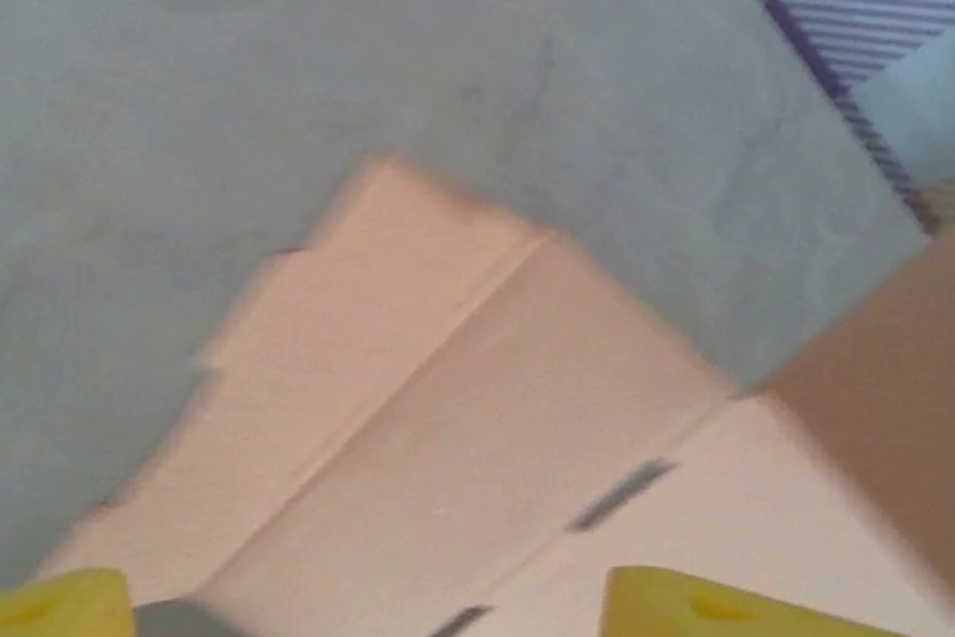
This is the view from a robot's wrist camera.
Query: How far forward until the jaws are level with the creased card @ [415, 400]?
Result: 46 mm.
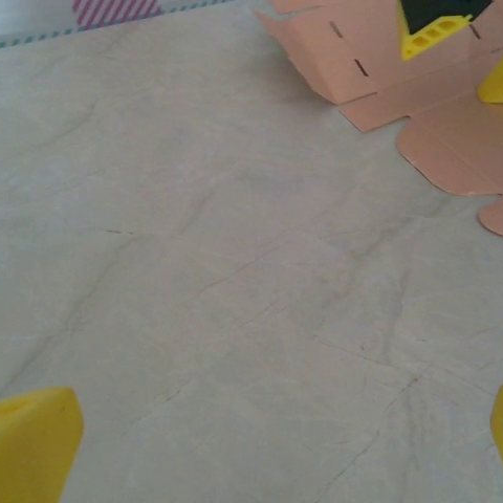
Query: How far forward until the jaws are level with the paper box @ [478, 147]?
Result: 263 mm.
